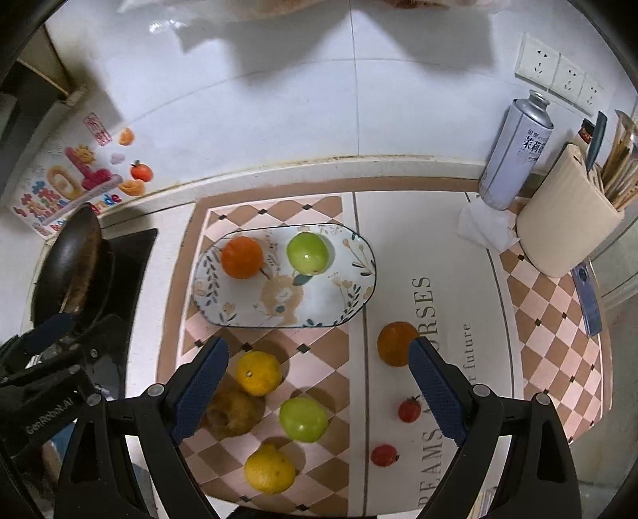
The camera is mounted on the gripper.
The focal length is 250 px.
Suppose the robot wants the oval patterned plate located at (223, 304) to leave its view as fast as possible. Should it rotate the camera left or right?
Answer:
right
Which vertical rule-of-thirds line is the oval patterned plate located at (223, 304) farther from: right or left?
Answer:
right
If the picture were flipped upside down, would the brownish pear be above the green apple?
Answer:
yes
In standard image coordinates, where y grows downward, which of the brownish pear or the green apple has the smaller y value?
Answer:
the green apple
